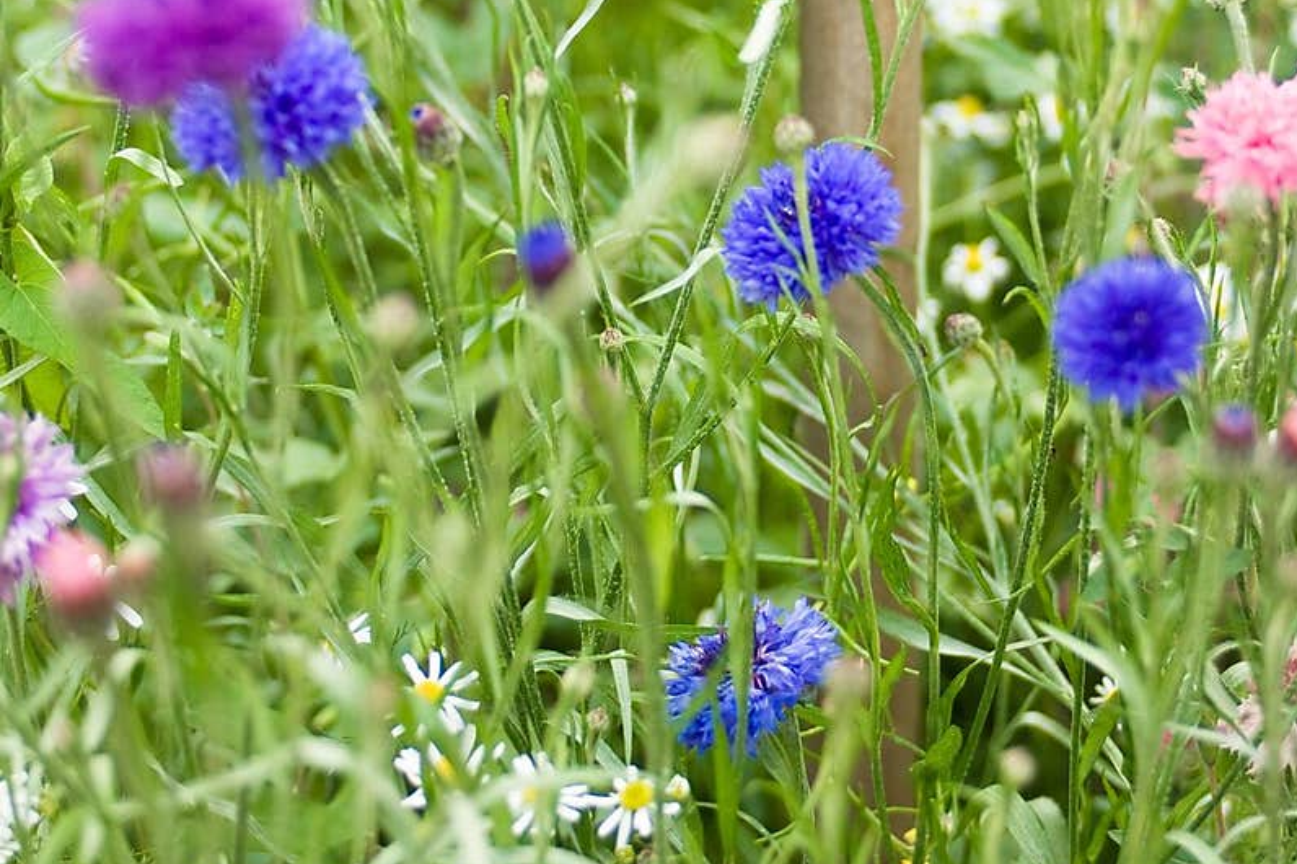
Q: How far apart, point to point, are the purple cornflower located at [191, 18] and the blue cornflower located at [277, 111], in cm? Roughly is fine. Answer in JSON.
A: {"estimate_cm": 7}
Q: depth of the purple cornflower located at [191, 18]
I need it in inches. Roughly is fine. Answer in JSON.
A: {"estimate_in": 23}
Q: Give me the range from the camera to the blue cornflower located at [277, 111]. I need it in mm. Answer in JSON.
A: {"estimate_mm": 644}
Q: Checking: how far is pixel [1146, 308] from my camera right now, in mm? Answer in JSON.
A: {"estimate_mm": 635}
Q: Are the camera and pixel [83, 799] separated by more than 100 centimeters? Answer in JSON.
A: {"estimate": false}
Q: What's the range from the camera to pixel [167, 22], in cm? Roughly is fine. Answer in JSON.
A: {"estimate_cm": 58}
